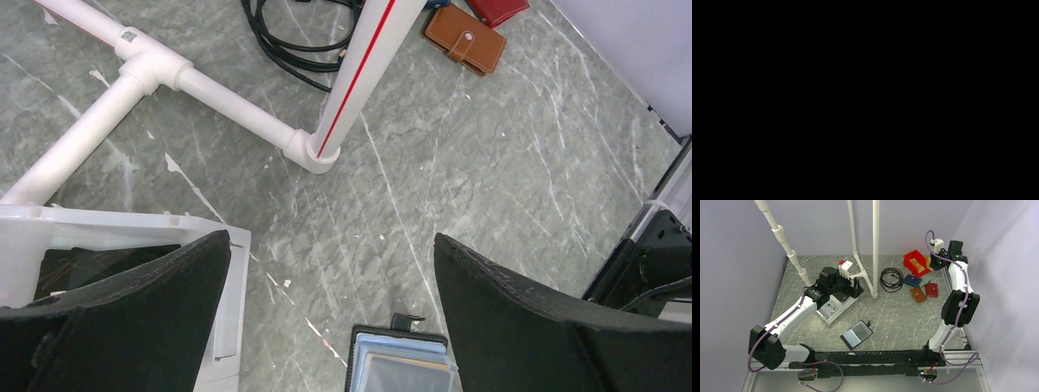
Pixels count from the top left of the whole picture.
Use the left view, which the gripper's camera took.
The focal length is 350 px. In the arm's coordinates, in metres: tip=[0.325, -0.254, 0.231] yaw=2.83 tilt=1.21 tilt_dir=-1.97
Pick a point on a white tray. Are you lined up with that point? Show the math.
White tray: pixel (123, 221)
Spot straight below the gripper: (284, 280)
Offset right in the picture ≈ -0.125 m
Offset up in the picture ≈ 0.030 m
Picture right, in the arm's axes = (cos(yaw), sin(yaw)) = (cos(2.83), sin(2.83)) = (-0.952, 0.307)
Picture up, in the arm's axes = (-sin(yaw), cos(yaw)) = (-0.307, -0.952)
Move = offset right * picture right + offset up * picture up = -0.125 * (-0.952, 0.307) + 0.030 * (-0.307, -0.952) = (0.110, -0.067) m
Target = tip + move = (0.325, -0.254) + (0.110, -0.067) = (0.435, -0.321) m
Length of the move = sqrt(0.110^2 + (-0.067)^2) = 0.129 m
Lined up (within 0.02 m)? 0.129 >= 0.02, so no
